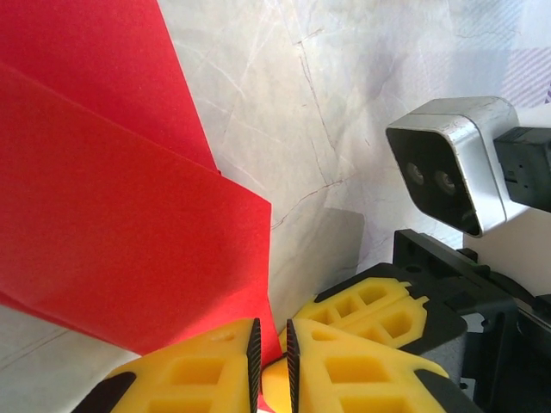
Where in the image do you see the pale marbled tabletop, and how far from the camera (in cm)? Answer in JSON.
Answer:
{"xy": [344, 104], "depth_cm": 13.0}

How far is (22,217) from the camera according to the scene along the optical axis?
0.063 meters

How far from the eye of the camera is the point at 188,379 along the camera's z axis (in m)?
0.071

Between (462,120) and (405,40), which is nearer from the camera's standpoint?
(462,120)

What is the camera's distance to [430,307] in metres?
0.117

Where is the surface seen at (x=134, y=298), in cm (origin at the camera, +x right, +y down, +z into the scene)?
(-3.4, 2.3, 8.4)

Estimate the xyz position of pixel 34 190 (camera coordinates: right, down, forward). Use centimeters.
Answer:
(-4.5, -0.3, 6.3)

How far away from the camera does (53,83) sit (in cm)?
6.2

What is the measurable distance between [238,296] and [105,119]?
0.066 metres

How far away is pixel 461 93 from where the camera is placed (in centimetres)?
21.8

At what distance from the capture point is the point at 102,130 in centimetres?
6.9

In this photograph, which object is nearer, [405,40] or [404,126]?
[404,126]

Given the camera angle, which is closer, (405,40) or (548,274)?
(548,274)

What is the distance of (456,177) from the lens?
0.356 ft

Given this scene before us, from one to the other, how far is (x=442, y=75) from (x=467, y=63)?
4.2 centimetres

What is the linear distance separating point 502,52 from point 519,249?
0.213 metres

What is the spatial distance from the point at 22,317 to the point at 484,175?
12.6 cm

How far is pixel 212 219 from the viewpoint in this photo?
91 mm
